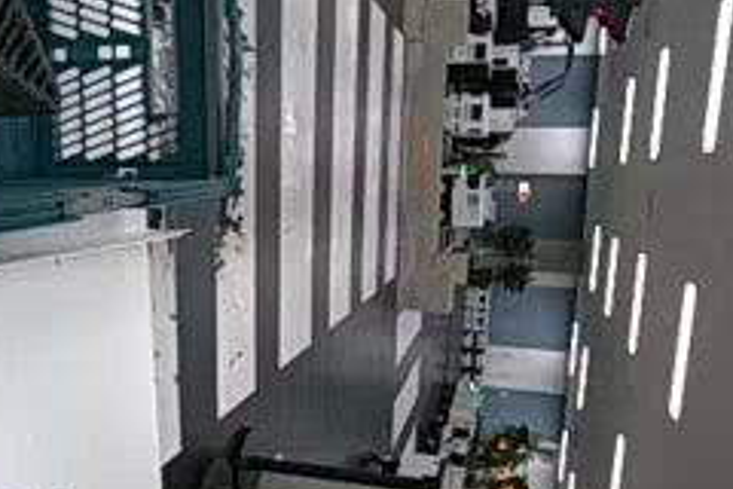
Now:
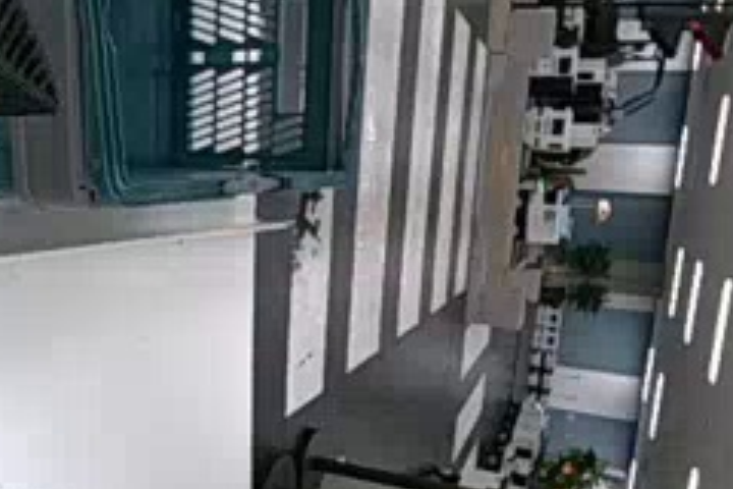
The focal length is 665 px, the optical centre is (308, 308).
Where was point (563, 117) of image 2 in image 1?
[481, 103]
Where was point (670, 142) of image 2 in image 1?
[582, 123]
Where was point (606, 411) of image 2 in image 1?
[536, 386]
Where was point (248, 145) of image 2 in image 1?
[122, 151]
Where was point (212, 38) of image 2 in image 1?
[73, 32]
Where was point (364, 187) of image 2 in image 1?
[287, 180]
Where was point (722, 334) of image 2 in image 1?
[639, 307]
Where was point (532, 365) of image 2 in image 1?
[465, 346]
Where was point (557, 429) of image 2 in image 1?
[492, 406]
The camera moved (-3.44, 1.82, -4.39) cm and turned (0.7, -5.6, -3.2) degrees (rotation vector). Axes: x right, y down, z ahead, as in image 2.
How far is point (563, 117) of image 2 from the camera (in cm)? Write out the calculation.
Match in image 1: (481, 103)
Lens distortion: small
Corrected for the turn = (481, 103) rotated by (-0.7, 5.6, 3.2) degrees = (563, 118)
Disparity in y = 118 - 117 = 1 px, too small to triangulate
Depth by eye: about 858.0 cm
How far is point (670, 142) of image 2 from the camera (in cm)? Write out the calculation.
Match in image 1: (582, 123)
Lens distortion: small
Corrected for the turn = (582, 123) rotated by (-0.7, 5.6, 3.2) degrees = (671, 141)
Disparity in x = 671 - 670 = 1 px, too small to triangulate
Depth by eye: about 1334.4 cm
